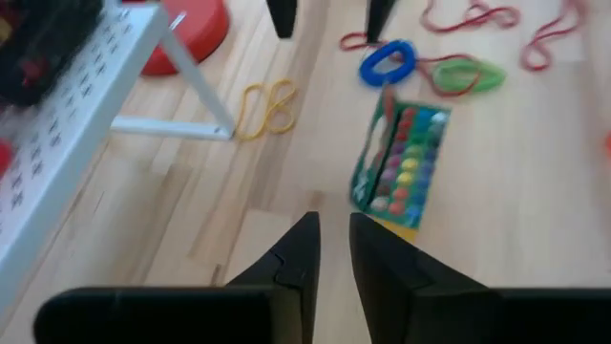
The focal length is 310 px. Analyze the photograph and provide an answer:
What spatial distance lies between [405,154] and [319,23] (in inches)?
10.45

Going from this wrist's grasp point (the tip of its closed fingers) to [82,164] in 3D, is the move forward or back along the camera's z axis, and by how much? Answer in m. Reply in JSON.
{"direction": "forward", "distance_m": 0.048}

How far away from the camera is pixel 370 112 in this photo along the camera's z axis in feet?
0.956

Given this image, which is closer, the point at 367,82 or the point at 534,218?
the point at 534,218

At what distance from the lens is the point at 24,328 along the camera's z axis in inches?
10.30

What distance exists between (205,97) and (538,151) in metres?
0.273

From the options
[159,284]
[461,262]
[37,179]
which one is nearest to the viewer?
[37,179]

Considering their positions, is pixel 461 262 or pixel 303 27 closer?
pixel 461 262

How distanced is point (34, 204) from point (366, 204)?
0.153 metres

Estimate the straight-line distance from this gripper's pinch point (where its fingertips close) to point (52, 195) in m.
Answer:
0.136

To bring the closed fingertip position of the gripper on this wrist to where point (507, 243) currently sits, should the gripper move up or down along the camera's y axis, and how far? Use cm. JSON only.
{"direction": "down", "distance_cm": 3.0}

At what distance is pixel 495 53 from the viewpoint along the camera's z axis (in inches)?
11.54

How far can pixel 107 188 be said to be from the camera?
1.026ft

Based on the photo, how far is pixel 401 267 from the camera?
0.066 meters

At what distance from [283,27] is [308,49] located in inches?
7.93

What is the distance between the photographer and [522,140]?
25.0 cm

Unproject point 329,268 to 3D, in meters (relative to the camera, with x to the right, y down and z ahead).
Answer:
(0.017, 0.071, 0.235)

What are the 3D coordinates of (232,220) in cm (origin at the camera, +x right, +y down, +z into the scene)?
(-6.6, 4.0, 26.9)

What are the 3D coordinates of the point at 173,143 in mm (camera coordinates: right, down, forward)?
(-141, -32, 322)

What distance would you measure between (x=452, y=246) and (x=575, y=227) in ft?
0.275

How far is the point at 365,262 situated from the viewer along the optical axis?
8.5 cm

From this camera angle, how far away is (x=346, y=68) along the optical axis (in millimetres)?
322

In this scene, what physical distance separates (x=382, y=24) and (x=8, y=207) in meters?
0.189

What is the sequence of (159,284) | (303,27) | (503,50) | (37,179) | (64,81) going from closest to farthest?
(37,179) → (64,81) → (159,284) → (503,50) → (303,27)

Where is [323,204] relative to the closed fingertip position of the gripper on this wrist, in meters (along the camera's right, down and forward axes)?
(0.003, 0.005, 0.150)

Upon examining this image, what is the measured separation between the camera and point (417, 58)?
307 mm

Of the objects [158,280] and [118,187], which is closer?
[158,280]
